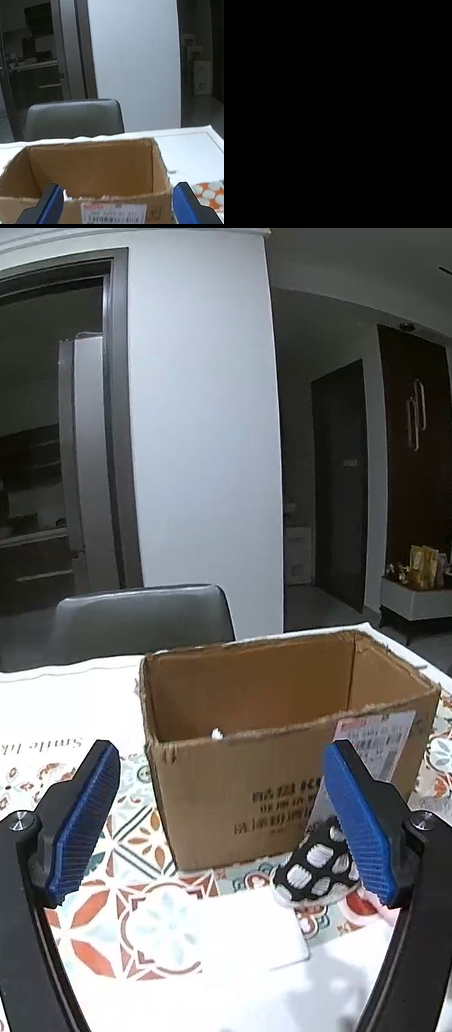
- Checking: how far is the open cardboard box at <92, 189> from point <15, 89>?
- 138.7 inches
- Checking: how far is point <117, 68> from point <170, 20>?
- 19.1 inches
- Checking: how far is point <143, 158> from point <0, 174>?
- 17.0 inches
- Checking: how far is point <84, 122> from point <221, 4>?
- 117.6 inches
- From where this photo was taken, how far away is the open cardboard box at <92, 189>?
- 15.2 inches
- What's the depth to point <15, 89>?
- 136.9 inches
